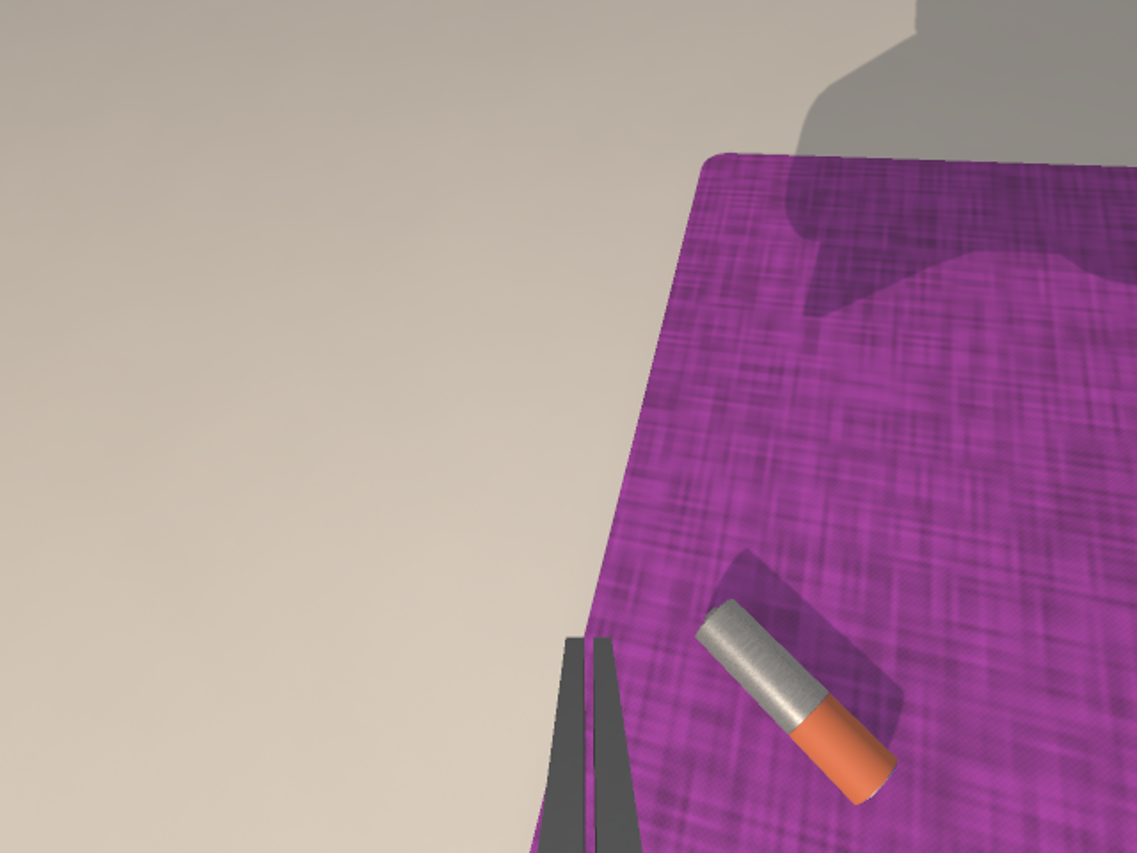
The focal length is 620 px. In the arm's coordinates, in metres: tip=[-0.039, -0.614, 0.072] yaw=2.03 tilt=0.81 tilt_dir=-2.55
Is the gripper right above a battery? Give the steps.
Battery: at (796, 702)
Where the gripper would land if it went straight down: (641, 730)
Gap right in the image ~ 0.038 m
Gap up in the image ~ 0.005 m
Image right, in the arm's axes = (cos(yaw), sin(yaw)) = (cos(2.03), sin(2.03)) = (-0.443, 0.896)
Image up, in the arm's axes = (-sin(yaw), cos(yaw)) = (-0.896, -0.443)
Move = gap right * image right + gap up * image up = 0.038 * (-0.443, 0.896) + 0.005 * (-0.896, -0.443) = (-0.021, 0.032) m
Goal = tip + move = (-0.039, -0.614) + (-0.021, 0.032) = (-0.060, -0.582) m
Length of the move = sqrt((-0.021)**2 + 0.032**2) = 0.038 m
Lined up (within 0.02 m)? 0.038 >= 0.02, so no
